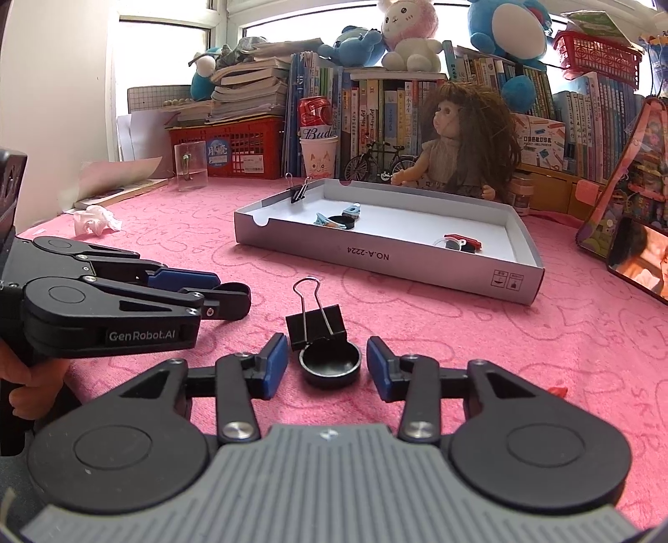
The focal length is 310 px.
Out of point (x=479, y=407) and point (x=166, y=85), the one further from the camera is point (x=166, y=85).
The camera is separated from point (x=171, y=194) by 58.4 cm.
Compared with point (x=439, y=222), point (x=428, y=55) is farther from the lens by 12.7 cm.
